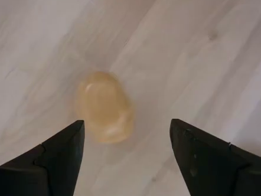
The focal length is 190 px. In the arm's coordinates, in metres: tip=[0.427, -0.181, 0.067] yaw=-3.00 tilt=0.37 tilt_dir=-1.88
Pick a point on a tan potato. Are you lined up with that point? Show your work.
Tan potato: pixel (104, 107)
Spot straight below the gripper: (112, 120)
Error right in the image ≈ -0.007 m
Error up in the image ≈ 0.010 m
Image right, in the arm's axes = (cos(yaw), sin(yaw)) = (cos(-3.00), sin(-3.00)) = (-0.990, -0.141)
Image up, in the arm's axes = (-sin(yaw), cos(yaw)) = (0.141, -0.990)
Move = error right * image right + error up * image up = -0.007 * (-0.990, -0.141) + 0.010 * (0.141, -0.990) = (0.008, -0.009) m
Goal = tip + move = (0.427, -0.181) + (0.008, -0.009) = (0.435, -0.190) m
Length of the move = sqrt(0.008^2 + (-0.009)^2) = 0.012 m
Lined up (within 0.02 m)? 0.012 < 0.02, so yes
